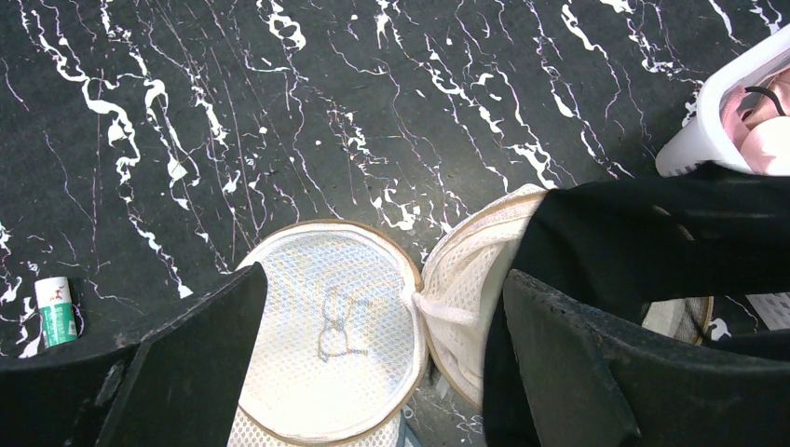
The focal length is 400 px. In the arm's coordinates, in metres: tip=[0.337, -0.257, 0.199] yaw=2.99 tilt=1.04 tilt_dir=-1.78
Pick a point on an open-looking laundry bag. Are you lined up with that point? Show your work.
Open-looking laundry bag: pixel (360, 314)
Going straight down, the gripper lands at: (367, 286)
Error right in the picture ≈ -0.005 m
Error up in the picture ≈ -0.022 m
Picture right, in the arm's axes = (cos(yaw), sin(yaw)) = (cos(2.99), sin(2.99)) = (-0.989, 0.151)
Picture up, in the arm's axes = (-sin(yaw), cos(yaw)) = (-0.151, -0.989)
Move = error right · picture right + error up · picture up = -0.005 · (-0.989, 0.151) + (-0.022) · (-0.151, -0.989) = (0.008, 0.021) m
New position = tip + move = (0.337, -0.257) + (0.008, 0.021) = (0.345, -0.236) m
Length of the move = √(0.008² + 0.021²) = 0.022 m
Lined up (within 0.02 m)? 0.022 ≥ 0.02, so no
